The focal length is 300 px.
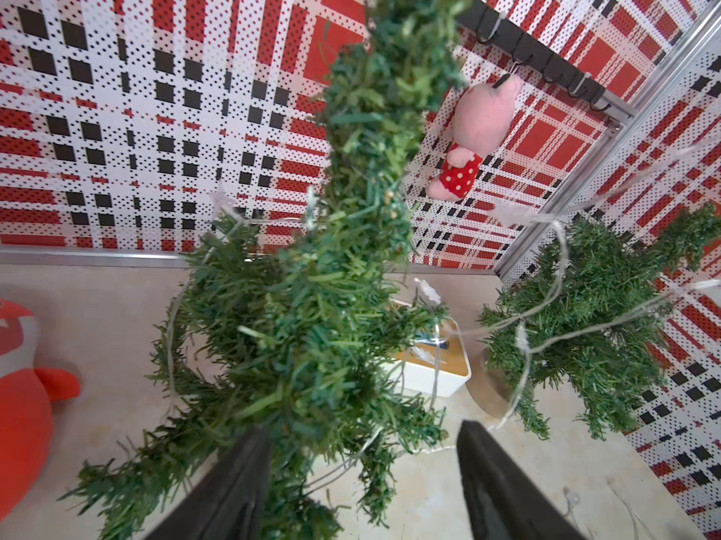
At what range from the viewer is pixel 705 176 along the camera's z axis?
1.915 ft

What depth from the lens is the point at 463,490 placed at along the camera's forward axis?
91 mm

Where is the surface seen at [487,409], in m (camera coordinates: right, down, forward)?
(0.220, 0.226, 0.528)

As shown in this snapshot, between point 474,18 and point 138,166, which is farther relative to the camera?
point 138,166

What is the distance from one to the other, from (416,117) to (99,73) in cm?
43.9

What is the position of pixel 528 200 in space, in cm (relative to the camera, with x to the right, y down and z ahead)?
(44.2, -17.0, 79.2)

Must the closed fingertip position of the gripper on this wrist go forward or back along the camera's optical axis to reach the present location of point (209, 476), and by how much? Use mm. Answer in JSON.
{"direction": "back", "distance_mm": 22}

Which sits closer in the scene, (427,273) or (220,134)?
(220,134)

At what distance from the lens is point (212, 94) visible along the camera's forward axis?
40.5 centimetres

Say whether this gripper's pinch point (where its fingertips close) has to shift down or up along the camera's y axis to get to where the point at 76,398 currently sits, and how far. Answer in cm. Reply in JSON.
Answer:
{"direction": "down", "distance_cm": 8.2}

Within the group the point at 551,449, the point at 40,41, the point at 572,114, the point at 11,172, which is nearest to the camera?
the point at 40,41

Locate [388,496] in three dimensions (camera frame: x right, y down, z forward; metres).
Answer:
(0.019, 0.141, 0.204)

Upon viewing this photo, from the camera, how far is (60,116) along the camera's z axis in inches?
14.42

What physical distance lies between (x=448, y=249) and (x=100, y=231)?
0.737 m

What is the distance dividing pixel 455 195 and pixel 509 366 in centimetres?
27.6

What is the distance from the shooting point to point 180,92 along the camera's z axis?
0.390 m

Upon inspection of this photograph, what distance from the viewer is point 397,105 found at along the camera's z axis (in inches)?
3.75

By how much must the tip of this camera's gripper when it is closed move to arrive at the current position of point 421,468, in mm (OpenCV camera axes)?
(83, 208, 327)

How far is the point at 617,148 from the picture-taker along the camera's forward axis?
0.698m

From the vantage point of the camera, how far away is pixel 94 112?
1.226 ft

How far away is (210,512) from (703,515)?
94.8 cm

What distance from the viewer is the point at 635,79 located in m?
0.620

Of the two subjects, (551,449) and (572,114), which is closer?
(551,449)

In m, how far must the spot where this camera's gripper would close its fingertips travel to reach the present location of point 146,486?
0.129

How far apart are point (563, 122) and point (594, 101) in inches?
2.66

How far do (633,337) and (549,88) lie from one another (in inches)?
17.44

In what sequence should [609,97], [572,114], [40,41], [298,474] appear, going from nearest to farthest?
[298,474] → [40,41] → [609,97] → [572,114]
